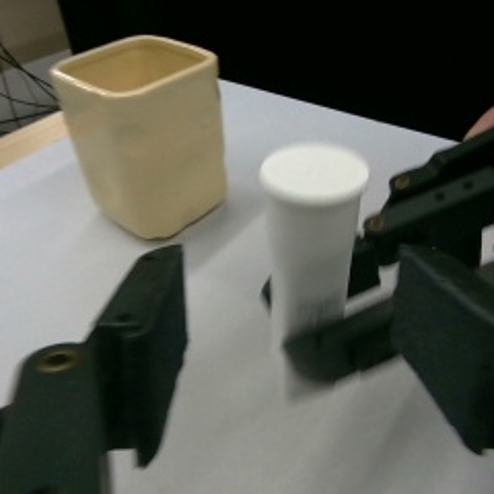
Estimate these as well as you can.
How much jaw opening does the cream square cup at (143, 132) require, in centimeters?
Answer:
9.8 cm
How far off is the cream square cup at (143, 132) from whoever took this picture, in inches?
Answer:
10.0 in
